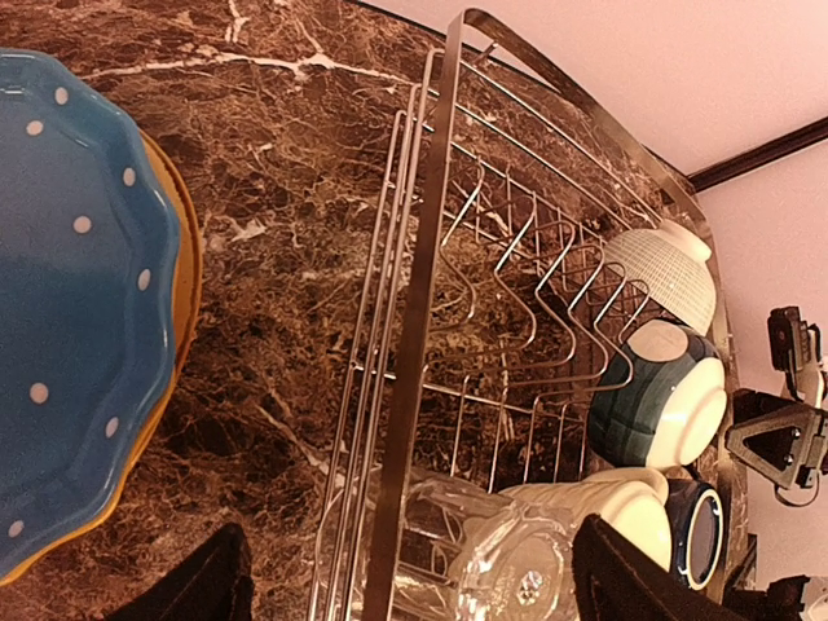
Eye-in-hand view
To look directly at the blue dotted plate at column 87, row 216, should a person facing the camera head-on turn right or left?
Right

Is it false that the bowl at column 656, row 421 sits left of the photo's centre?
Yes

